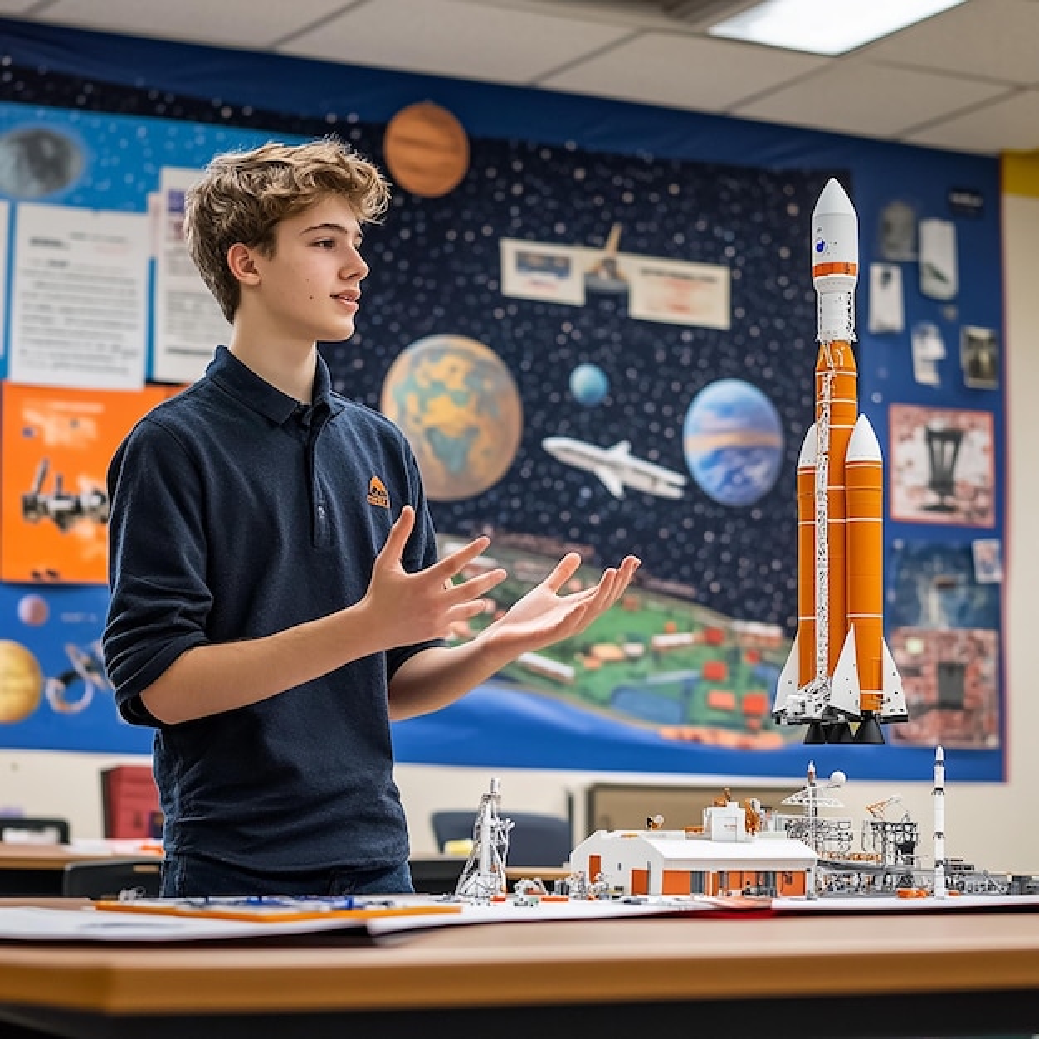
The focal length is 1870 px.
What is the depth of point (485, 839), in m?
2.096
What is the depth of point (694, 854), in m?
2.201
